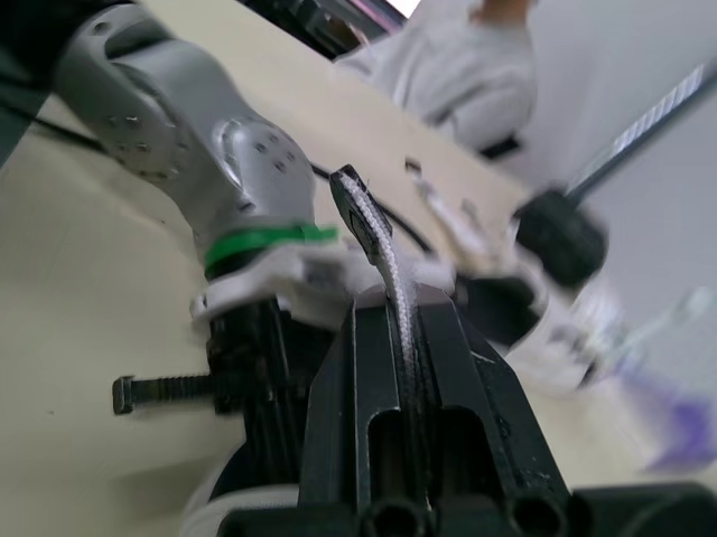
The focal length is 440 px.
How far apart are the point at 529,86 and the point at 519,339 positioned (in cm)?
73.6

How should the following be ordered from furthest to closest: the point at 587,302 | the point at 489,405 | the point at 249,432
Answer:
the point at 587,302 > the point at 249,432 > the point at 489,405

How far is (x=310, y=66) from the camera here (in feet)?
1.854

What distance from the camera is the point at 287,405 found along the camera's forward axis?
14.2 centimetres

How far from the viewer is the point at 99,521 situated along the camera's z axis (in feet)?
0.496

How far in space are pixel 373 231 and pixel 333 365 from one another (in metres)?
0.028

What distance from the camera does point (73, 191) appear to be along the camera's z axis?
0.738ft

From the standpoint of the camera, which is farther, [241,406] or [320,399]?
[241,406]

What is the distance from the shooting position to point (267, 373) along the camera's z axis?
142mm

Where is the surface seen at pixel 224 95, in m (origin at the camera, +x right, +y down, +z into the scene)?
(-0.058, -0.076, 0.185)

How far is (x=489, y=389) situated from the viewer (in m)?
0.065

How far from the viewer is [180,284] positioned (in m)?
0.230

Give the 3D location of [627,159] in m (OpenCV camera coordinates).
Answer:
(0.598, -0.256, 0.960)

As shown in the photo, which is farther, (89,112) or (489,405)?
(89,112)

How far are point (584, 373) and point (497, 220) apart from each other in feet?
0.987

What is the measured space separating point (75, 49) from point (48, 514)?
0.169m

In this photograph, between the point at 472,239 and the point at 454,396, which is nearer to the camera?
the point at 454,396

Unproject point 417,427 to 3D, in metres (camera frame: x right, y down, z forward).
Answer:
(0.008, 0.023, 0.064)

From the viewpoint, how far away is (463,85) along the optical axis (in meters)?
0.930

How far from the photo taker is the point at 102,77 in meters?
0.167

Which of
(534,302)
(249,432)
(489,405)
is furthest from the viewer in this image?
(534,302)

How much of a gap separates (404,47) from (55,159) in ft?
3.029
